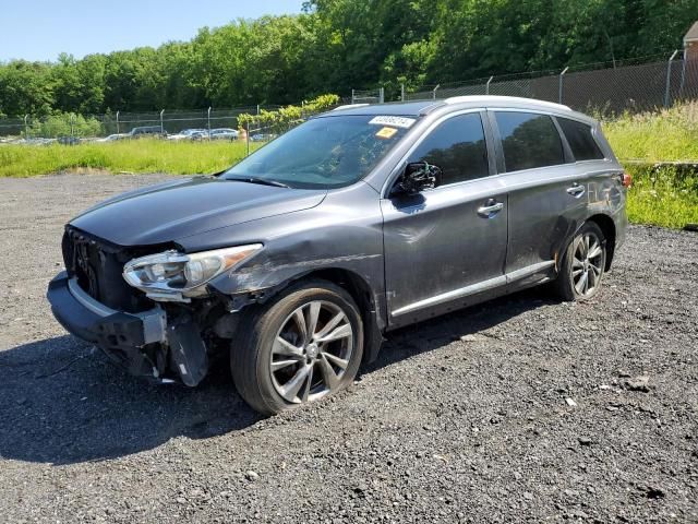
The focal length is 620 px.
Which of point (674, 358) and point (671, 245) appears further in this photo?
point (671, 245)

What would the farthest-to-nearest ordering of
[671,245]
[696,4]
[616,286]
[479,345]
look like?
1. [696,4]
2. [671,245]
3. [616,286]
4. [479,345]

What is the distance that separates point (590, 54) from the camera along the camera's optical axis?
42.3 m

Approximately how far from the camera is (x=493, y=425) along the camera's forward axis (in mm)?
3416

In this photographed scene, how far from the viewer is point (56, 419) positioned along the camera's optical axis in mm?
3586

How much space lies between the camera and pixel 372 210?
3797 millimetres

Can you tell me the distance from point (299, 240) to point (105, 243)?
106cm

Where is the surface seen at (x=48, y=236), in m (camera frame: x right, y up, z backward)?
(-4.51, 0.38, -9.35)

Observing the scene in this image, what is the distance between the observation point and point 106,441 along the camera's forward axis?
3.33 metres

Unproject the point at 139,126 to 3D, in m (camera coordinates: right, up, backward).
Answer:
(-11.03, 7.13, -32.75)

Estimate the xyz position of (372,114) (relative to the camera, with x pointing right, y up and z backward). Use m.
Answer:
(0.17, 1.09, -4.61)

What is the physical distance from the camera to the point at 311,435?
3.34 metres

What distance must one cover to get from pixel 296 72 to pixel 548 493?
73.8 metres

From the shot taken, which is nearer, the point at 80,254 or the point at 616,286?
the point at 80,254

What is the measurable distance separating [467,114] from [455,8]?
56895 millimetres

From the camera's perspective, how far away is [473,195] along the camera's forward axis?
14.1ft

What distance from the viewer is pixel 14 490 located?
2.90 meters

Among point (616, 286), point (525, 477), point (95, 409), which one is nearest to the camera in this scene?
point (525, 477)

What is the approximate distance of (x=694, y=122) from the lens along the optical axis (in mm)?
12992

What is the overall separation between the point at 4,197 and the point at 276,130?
12051 millimetres

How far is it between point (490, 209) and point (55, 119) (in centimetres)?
3624

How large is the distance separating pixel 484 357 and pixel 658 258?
12.4 ft

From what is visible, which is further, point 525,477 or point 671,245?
point 671,245
